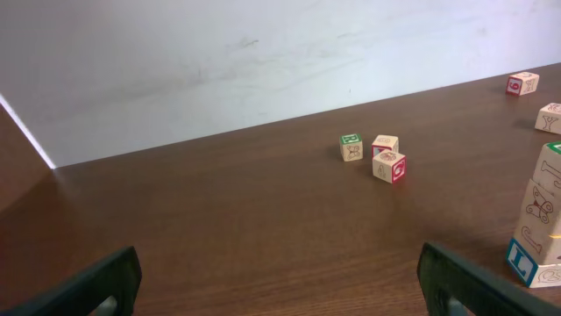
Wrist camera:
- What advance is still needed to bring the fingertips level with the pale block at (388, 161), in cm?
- about 25.5 centimetres
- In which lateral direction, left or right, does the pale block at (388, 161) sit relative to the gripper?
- right
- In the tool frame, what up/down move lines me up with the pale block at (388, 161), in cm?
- 9.2 centimetres down
